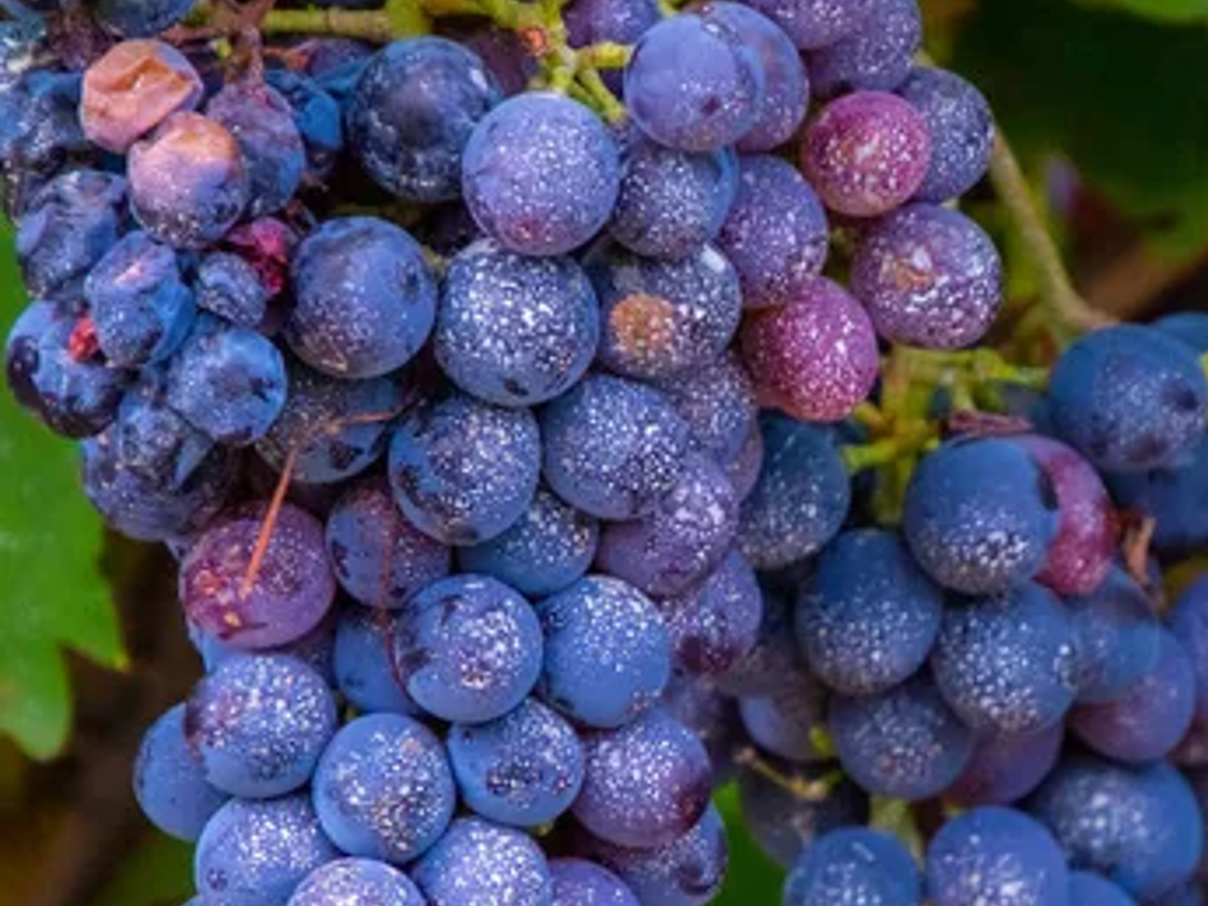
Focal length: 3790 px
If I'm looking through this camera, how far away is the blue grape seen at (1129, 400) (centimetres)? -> 38.0
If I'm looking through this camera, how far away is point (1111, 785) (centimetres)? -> 39.0
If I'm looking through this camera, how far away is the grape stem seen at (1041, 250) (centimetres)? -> 40.2
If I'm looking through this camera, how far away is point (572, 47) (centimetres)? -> 32.6
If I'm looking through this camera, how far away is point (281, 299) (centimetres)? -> 31.4
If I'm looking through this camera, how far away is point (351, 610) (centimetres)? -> 32.9
